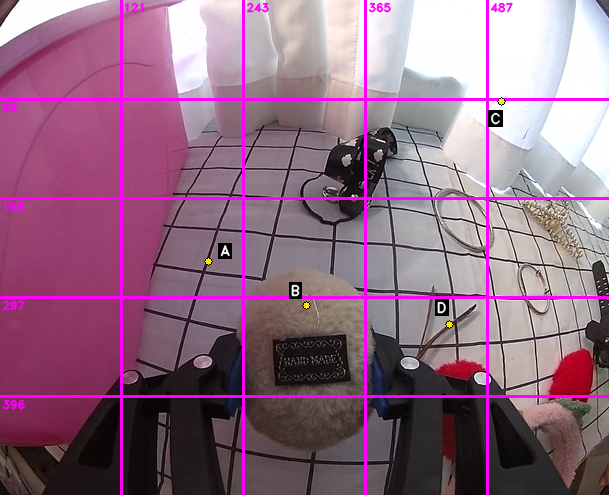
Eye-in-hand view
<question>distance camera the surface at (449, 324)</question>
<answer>6.1 inches</answer>
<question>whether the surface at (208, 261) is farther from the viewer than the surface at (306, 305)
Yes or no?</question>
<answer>yes</answer>
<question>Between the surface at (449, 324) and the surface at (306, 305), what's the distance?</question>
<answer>4.9 inches</answer>
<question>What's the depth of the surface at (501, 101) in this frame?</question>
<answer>6.2 inches</answer>
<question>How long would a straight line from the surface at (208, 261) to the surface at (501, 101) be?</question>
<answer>11.9 inches</answer>
